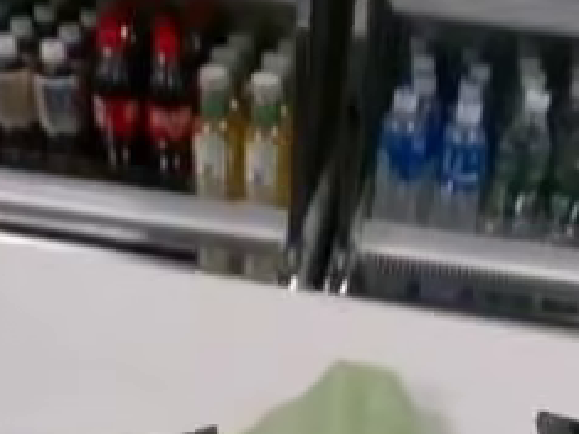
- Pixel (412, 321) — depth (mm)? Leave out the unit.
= 335
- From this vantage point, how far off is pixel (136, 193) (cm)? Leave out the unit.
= 114.8
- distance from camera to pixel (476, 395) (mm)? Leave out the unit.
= 301
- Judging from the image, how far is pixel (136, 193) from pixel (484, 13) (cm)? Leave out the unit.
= 52.1
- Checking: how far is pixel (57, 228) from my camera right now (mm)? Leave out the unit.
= 1152
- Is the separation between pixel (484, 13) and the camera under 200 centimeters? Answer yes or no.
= Yes.
